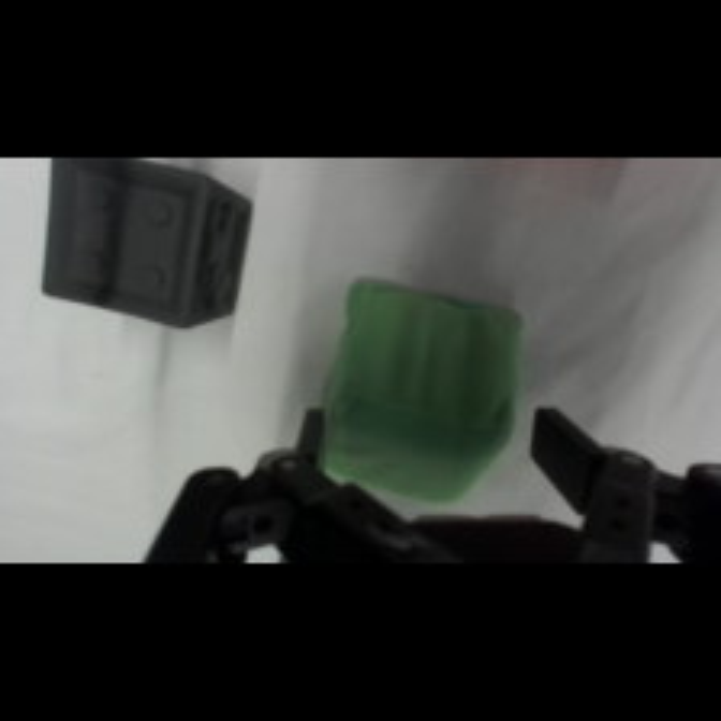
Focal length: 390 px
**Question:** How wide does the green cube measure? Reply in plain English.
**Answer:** To fit around the green cube, the fingers should spread 75 mm.

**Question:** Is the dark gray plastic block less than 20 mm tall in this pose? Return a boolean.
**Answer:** False

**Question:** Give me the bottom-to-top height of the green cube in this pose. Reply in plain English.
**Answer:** The green cube stands 46 mm high.

